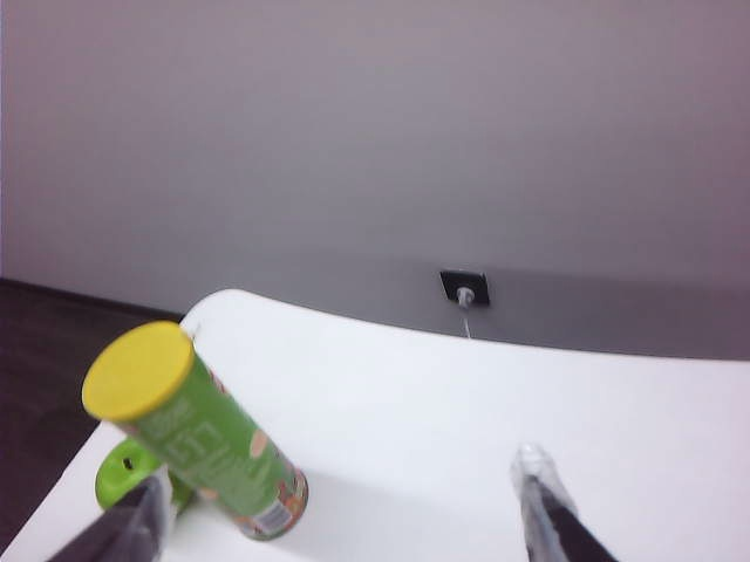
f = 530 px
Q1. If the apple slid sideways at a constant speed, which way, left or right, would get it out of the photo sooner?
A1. Left

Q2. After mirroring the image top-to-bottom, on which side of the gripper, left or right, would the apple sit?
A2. Left

